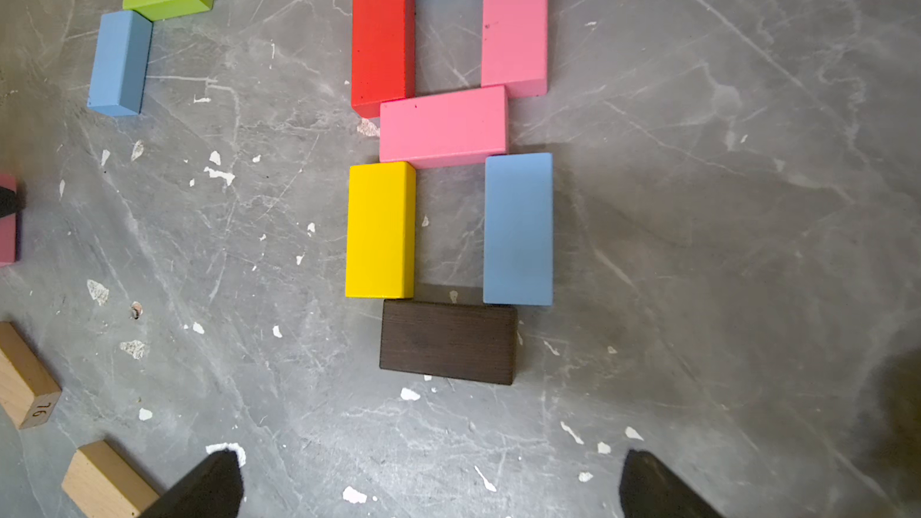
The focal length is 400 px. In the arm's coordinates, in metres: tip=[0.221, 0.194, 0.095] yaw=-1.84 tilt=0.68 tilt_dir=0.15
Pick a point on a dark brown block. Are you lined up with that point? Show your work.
Dark brown block: pixel (447, 342)
Where the gripper would land if lowered straight down: (484, 398)
Offset right in the picture ≈ -0.013 m
Offset up in the picture ≈ 0.023 m
Picture right, in the arm's axes = (cos(yaw), sin(yaw)) = (cos(-1.84), sin(-1.84)) = (-0.266, -0.964)
Picture up, in the arm's axes = (-sin(yaw), cos(yaw)) = (0.964, -0.266)
Move = offset right · picture right + offset up · picture up = -0.013 · (-0.266, -0.964) + 0.023 · (0.964, -0.266) = (0.026, 0.006) m
Goal = tip + move = (0.221, 0.194) + (0.026, 0.006) = (0.247, 0.200) m
Length of the move = √(0.026² + 0.006²) = 0.027 m
Lined up (within 0.02 m)? 0.027 ≥ 0.02, so no
